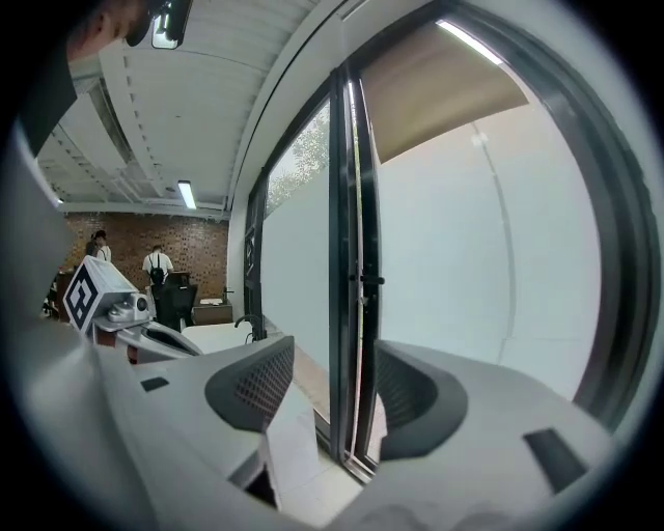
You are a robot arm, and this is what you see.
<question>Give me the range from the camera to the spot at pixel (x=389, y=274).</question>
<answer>51.2 centimeters</answer>
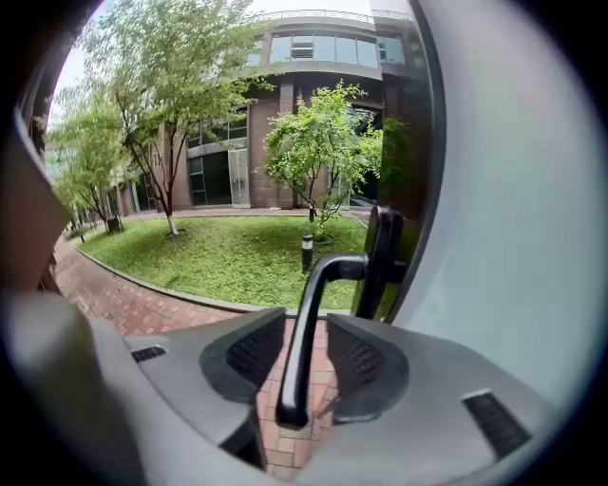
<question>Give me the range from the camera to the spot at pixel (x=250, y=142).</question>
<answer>490.7 centimeters</answer>
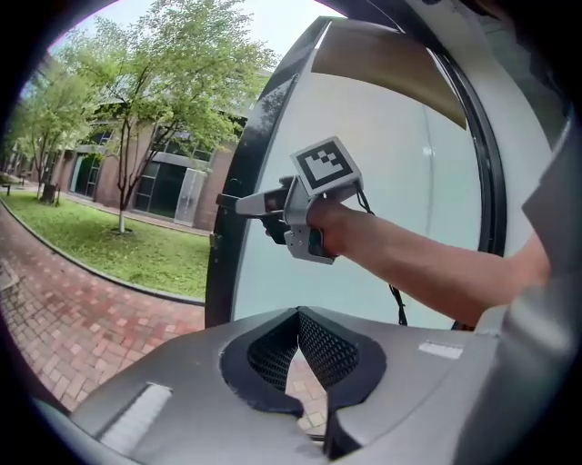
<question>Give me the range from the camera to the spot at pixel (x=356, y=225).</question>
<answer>15.5 centimeters</answer>
